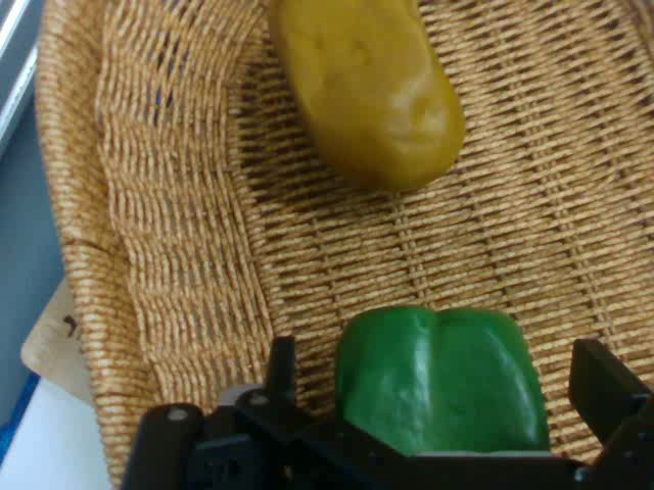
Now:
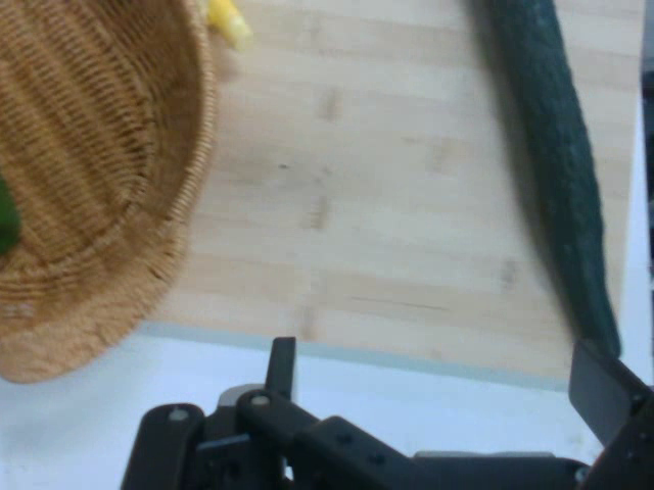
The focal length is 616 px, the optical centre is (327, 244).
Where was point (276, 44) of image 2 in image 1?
out of view
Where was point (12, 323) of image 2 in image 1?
out of view
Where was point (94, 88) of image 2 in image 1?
out of view
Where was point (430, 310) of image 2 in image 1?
out of view
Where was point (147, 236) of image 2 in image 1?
out of view
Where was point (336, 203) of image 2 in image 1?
out of view
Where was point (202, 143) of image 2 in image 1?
out of view
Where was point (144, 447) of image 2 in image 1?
on the gripper
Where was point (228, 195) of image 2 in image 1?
out of view
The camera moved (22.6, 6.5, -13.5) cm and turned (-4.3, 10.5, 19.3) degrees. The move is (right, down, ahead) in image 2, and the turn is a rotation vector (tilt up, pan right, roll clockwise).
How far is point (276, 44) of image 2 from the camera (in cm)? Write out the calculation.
In image 1: out of view, so can't triangulate
Estimated depth ≈ 40.2 cm
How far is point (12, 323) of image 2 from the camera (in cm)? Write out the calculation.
In image 1: out of view, so can't triangulate
Estimated depth ≈ 33.9 cm
